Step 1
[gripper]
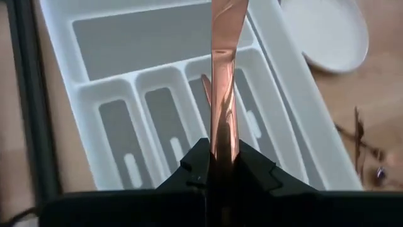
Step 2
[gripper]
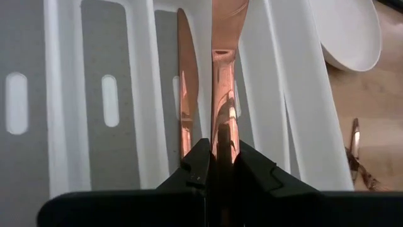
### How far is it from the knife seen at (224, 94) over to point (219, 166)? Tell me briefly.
Roughly 3.1 cm in a straight line.

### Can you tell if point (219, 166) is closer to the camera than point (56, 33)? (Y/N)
Y

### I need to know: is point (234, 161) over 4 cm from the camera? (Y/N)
Y

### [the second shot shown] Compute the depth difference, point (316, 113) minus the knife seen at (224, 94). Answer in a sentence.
It's 12.5 cm farther away.

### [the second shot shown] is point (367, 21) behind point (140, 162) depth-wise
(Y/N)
Y

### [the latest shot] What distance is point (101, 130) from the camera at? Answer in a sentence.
Point (101, 130) sits about 16.2 cm away.

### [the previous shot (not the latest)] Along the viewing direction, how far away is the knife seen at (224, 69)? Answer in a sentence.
The depth is 9.3 cm.

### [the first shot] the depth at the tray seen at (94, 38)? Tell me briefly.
Looks like 25.8 cm.

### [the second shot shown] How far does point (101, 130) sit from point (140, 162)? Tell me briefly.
Roughly 3.9 cm.

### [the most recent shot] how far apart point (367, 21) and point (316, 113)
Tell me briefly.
About 26.9 cm, straight-line.

